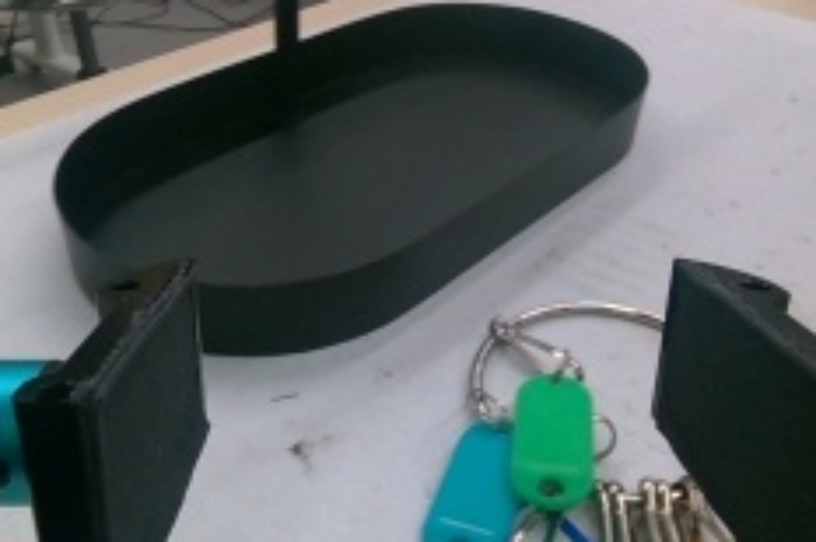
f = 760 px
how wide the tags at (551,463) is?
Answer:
approx. 0.022 metres
